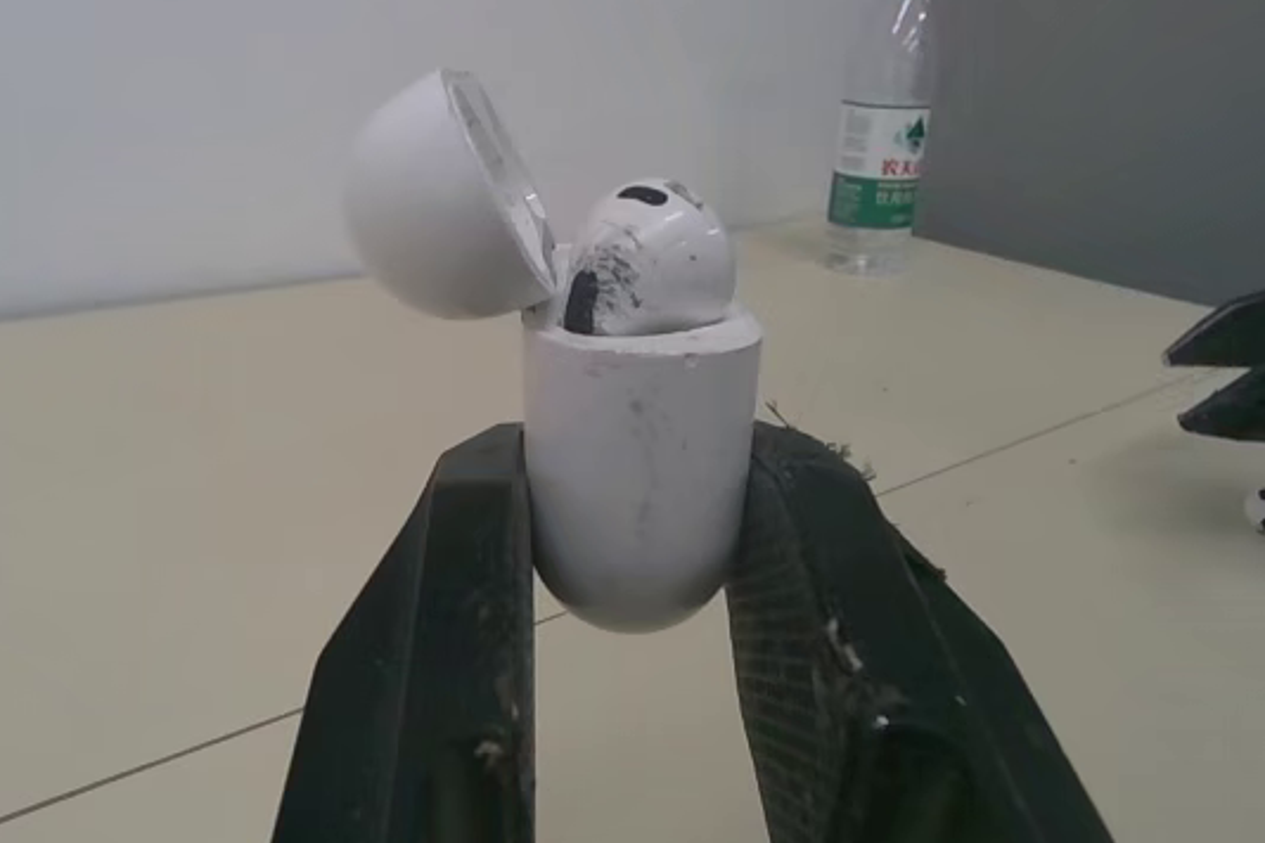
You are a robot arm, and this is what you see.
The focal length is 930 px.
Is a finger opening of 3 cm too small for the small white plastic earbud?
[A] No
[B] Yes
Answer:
[A] No
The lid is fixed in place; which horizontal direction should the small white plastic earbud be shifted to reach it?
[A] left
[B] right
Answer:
[A] left
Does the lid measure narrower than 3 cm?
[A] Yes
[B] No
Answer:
[A] Yes
